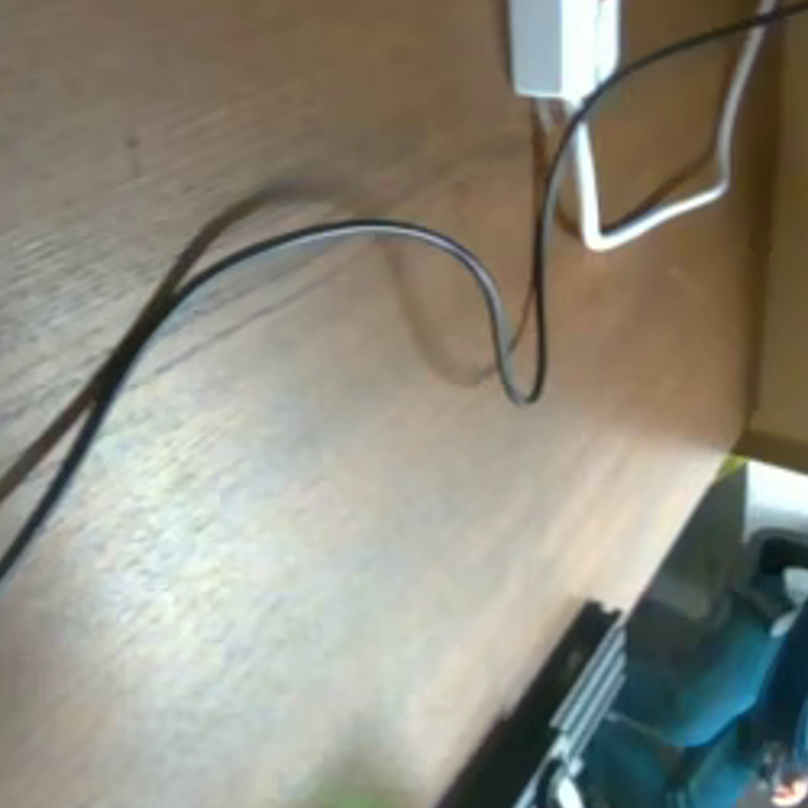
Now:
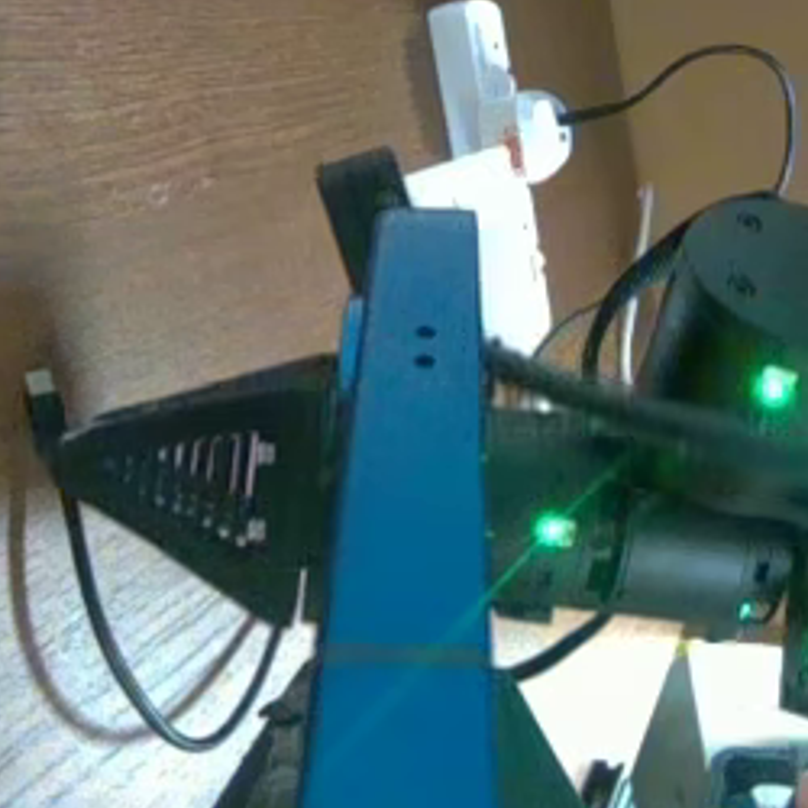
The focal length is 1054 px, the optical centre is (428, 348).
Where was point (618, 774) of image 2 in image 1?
[614, 617]
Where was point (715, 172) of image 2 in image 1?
out of view
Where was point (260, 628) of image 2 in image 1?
[26, 494]
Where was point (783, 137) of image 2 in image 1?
out of view
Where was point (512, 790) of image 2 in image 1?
on the gripper
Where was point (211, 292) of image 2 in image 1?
out of view
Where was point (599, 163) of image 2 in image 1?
out of view
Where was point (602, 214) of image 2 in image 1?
out of view
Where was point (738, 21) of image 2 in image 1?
out of view
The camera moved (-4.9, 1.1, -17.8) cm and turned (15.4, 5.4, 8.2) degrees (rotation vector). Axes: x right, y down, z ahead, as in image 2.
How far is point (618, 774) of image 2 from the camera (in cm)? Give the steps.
Same point in image 1: (614, 617)
Lens distortion: small
Without the rotation = (614, 617) rotated by (-15.4, -5.4, -8.2) degrees = (589, 915)
Parallax in y = 915 − 774 = 141 px
Pixels from centre = 915 − 348 = 567 px
Depth = (focal length × move down − pixels from centre × move ahead) ÷ parallax = (1054 × 1.1 − 567 × (-17.8)) ÷ 141 = (1159.4 − (-10092.6)) ÷ 141 = 11252 ÷ 141 = 79.8 cm
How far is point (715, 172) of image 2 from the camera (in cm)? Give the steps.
Same point in image 1: out of view, so can't triangulate
Depth ≈ 93.9 cm
